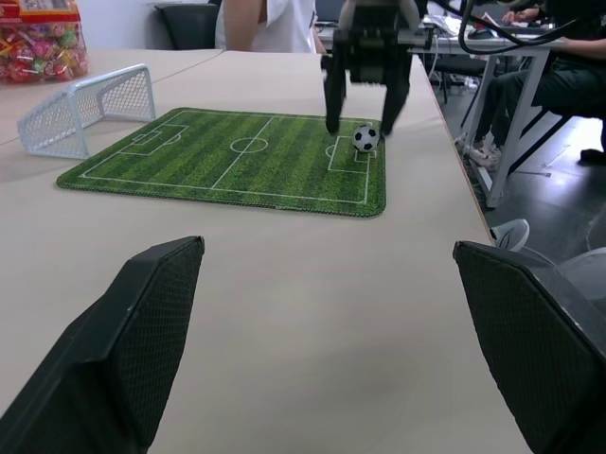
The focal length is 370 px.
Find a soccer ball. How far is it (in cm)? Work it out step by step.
Pixel: (366, 137)
Opposite edges: (353, 138), (379, 138)
Apparent size = 379 - 353 = 26 px
True size ~ 2.2 cm
Depth = focal length * true size / apparent size = 370 * 2.2 / 26 = 31.3 cm
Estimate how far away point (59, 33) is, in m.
0.513
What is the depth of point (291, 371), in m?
0.136
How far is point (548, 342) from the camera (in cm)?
6.4
